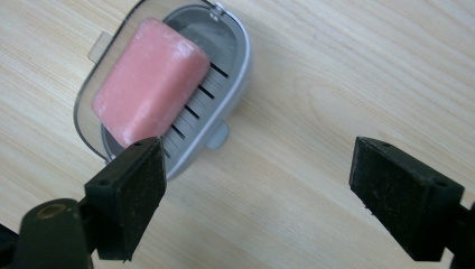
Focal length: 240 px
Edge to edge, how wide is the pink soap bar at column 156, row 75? ~2.3 in.
